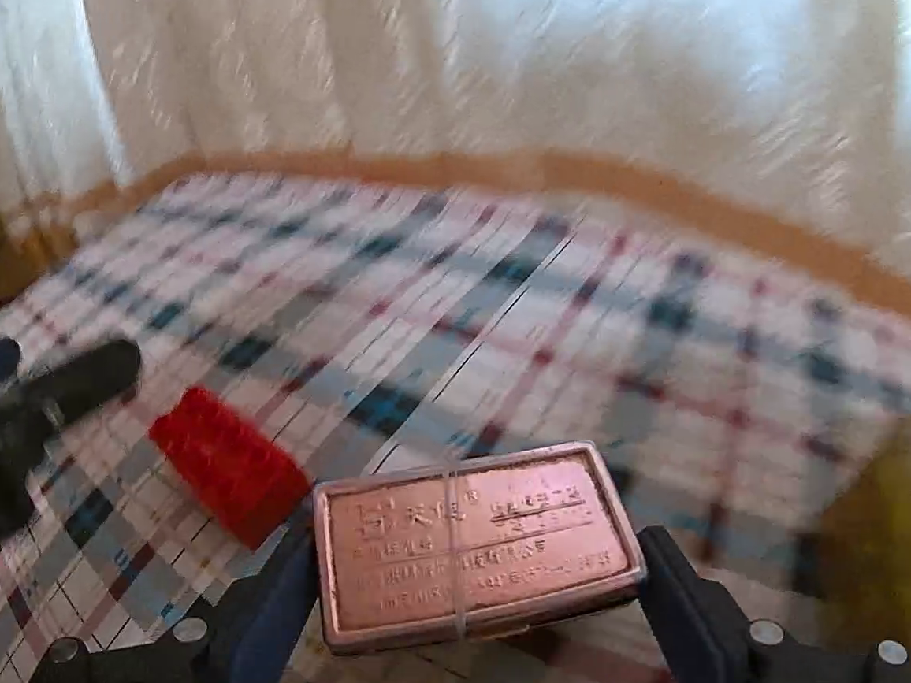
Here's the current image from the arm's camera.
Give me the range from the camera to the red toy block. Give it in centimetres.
About 13.7 centimeters from the camera.
